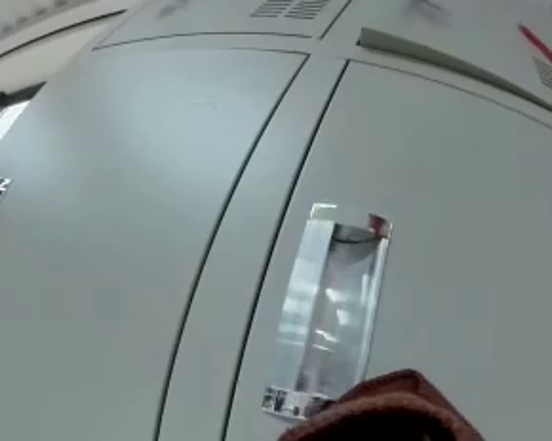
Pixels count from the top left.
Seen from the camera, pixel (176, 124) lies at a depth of 18.7 centimetres.
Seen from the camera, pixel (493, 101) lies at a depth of 18.2 centimetres.
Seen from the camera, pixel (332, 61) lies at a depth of 20.5 centimetres.
